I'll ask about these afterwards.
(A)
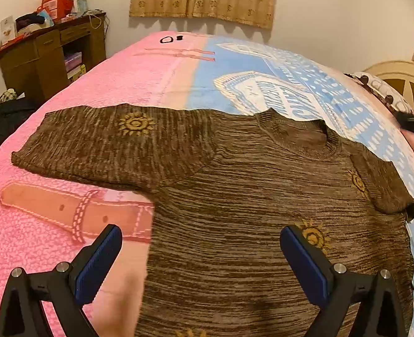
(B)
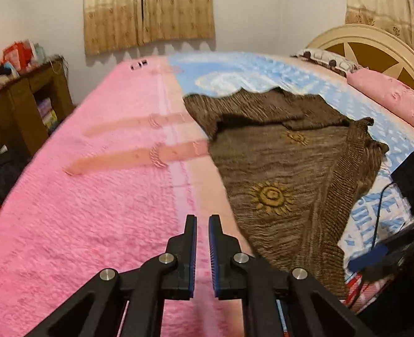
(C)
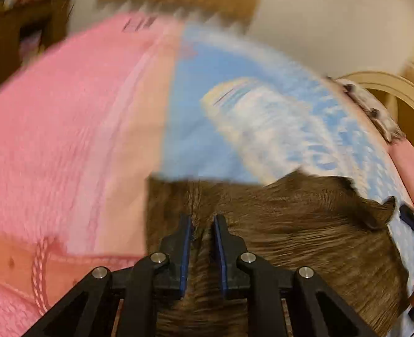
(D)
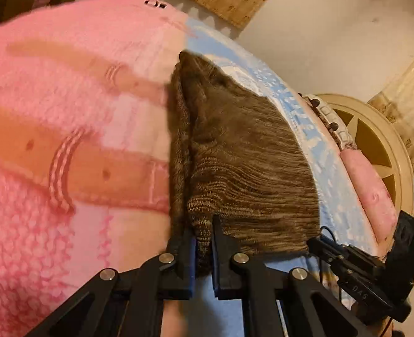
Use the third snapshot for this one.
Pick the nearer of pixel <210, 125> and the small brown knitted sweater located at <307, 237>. The small brown knitted sweater located at <307, 237>
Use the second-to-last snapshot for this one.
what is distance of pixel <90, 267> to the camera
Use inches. 3.7 in
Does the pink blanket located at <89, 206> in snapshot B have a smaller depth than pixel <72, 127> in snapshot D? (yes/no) No
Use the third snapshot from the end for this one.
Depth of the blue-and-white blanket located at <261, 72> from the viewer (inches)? 28.5 in
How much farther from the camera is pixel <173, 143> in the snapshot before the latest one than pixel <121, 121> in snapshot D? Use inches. 2.2 in
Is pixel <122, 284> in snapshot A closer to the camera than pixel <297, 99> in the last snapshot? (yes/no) Yes
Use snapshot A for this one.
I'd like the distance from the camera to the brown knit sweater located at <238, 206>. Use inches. 7.5 in
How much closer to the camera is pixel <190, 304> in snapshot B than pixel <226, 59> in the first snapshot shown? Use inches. 17.9 in
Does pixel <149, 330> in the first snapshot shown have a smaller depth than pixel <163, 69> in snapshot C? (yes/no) Yes
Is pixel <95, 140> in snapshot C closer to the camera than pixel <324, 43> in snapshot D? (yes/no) Yes
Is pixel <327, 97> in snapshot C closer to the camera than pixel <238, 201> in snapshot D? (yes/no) No
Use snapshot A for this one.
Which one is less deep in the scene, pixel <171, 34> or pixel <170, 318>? Pixel <170, 318>
